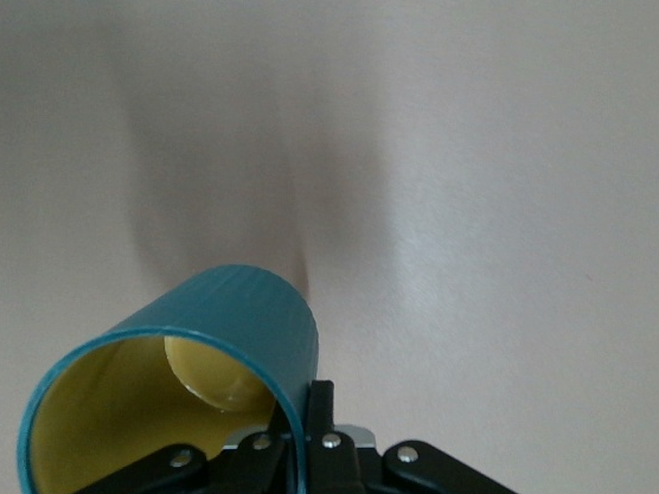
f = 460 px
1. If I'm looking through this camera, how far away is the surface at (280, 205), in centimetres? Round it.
24
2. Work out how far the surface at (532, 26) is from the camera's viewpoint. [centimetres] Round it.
22
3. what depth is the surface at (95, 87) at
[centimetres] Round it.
24
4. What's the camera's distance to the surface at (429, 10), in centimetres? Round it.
23
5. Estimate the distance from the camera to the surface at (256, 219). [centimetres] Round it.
25
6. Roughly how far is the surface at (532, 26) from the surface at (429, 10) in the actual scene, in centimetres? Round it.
5
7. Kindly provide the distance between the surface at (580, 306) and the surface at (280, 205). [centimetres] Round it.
17
